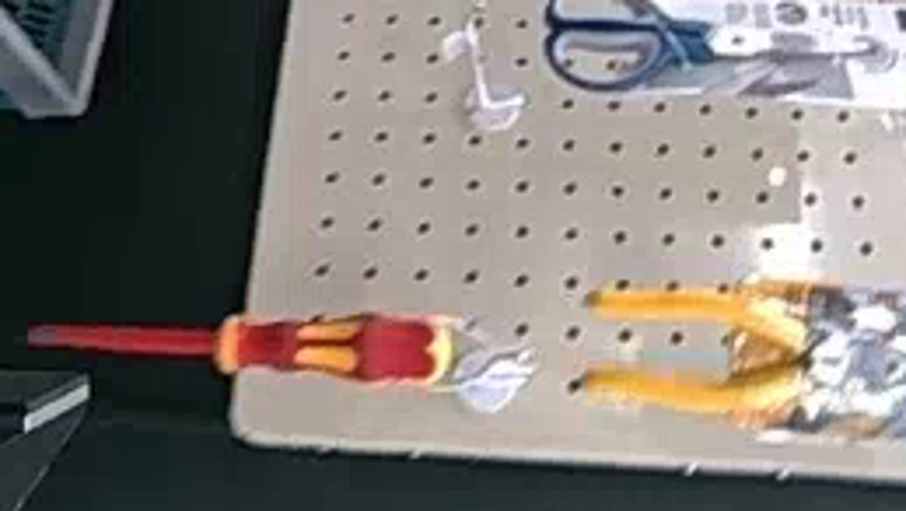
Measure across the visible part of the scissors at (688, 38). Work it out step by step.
Real size ≈ 17.4 cm
Edges: (546, 35), (875, 42)
Apparent size = √((875 - 546)² + (42 - 35)²) = 329 px
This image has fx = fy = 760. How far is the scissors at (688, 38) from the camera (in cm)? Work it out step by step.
Depth = focal length × real size / apparent size = 760 × 17.4 / 329 = 40.2 cm
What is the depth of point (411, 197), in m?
0.46
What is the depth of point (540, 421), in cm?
41.4
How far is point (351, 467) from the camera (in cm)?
44.3
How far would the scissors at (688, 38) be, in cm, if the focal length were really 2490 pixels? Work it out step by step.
Depth = focal length × real size / apparent size = 2490 × 17.4 / 329 = 131.7 cm
